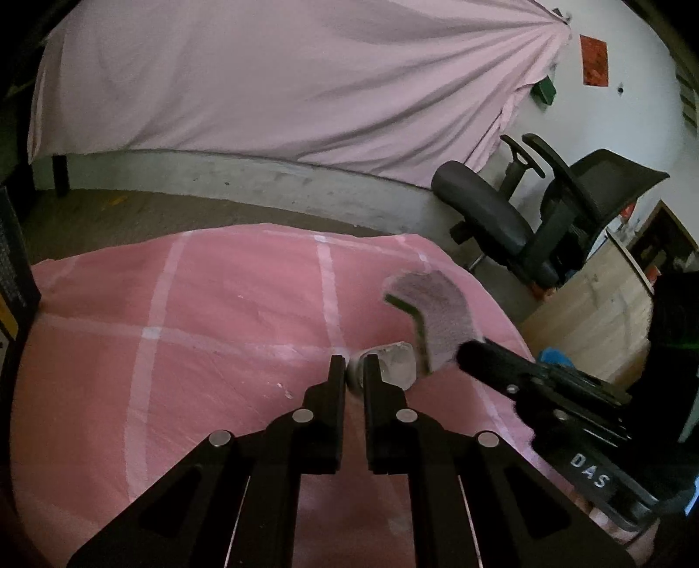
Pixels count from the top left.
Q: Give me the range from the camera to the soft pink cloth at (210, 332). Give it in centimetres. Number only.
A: 12.2
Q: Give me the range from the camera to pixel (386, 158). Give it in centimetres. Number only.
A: 90.9
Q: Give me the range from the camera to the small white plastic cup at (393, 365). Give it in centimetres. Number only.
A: 13.1
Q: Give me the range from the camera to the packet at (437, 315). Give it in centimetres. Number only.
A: 14.0
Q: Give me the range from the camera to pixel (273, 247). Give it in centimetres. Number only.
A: 18.3
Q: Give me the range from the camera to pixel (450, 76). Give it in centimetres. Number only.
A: 65.7
